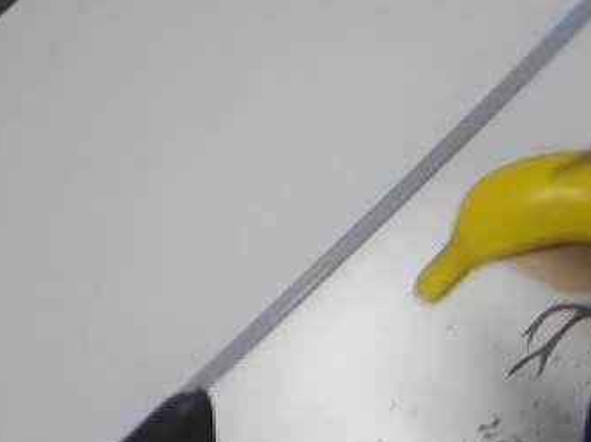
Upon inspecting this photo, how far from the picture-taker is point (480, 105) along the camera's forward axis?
336 mm

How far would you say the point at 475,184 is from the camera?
13.07 inches

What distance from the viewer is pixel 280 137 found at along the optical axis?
1.178 feet

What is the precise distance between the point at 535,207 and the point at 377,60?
9.8 cm

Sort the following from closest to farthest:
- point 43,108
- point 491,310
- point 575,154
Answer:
1. point 575,154
2. point 491,310
3. point 43,108

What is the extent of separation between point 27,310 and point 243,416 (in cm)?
10.5

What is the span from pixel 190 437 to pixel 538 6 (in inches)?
11.02

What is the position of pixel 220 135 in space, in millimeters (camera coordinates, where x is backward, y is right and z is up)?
(-366, -31, 36)

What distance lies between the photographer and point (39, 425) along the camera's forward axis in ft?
1.198

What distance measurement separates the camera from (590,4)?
0.331m

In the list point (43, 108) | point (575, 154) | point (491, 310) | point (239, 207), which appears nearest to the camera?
point (575, 154)

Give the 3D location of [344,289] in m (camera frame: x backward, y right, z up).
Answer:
(-0.337, 0.019, -0.027)

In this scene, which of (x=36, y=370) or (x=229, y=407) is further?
(x=36, y=370)

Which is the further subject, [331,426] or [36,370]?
[36,370]

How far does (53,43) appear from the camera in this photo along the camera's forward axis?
39.5cm

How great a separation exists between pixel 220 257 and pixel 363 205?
6.2 cm

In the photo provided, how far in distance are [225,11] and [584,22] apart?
149mm

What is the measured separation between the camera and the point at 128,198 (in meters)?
0.372

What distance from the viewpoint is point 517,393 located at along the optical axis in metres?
0.313

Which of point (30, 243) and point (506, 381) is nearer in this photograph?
point (506, 381)

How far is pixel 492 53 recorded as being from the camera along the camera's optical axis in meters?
0.341

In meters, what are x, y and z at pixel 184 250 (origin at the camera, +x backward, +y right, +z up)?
(-0.362, -0.045, -0.012)

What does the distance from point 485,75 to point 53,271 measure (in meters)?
0.196
